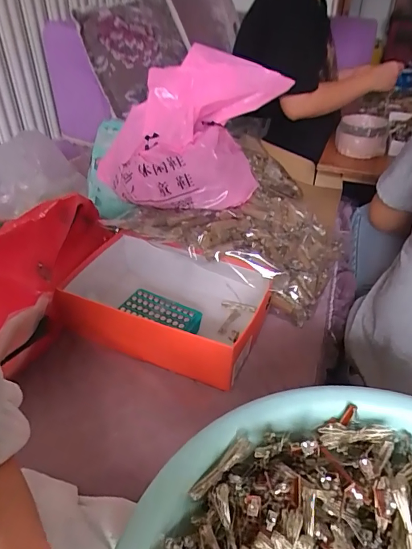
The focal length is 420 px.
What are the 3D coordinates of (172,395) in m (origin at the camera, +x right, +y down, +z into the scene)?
(-0.048, 0.175, 0.600)

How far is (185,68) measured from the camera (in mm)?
751

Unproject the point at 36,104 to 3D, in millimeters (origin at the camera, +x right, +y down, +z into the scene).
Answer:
(-550, -551, 1345)

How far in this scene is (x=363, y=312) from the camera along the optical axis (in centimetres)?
71.0

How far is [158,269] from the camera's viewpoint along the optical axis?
0.767 meters

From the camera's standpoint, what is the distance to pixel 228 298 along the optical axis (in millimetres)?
747

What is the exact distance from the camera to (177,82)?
0.762 metres

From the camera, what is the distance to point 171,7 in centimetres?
120.7

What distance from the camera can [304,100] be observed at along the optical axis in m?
1.104

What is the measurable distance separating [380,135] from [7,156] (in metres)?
0.886

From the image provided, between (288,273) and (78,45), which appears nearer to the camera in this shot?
(288,273)

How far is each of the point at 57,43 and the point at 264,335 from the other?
42.09 inches

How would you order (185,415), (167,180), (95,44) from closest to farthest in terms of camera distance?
(185,415)
(167,180)
(95,44)

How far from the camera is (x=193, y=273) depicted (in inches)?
29.45

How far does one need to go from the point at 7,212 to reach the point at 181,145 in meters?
0.438

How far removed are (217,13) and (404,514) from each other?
4.682ft

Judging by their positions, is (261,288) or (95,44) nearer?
(261,288)

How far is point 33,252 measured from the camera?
2.168 feet

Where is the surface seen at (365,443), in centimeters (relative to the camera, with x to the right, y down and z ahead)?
(13.5, 14.3, 35.3)

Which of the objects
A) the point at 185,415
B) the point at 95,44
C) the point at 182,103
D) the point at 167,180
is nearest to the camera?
the point at 185,415

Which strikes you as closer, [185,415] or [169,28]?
[185,415]

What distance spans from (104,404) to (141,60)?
0.959m

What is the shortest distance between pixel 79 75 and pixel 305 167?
71.1 cm
